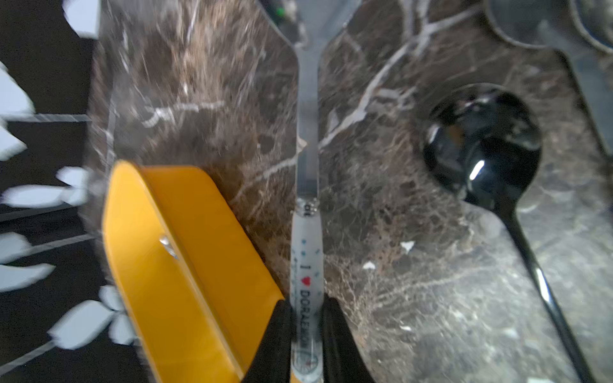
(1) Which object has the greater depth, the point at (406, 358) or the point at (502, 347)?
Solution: the point at (406, 358)
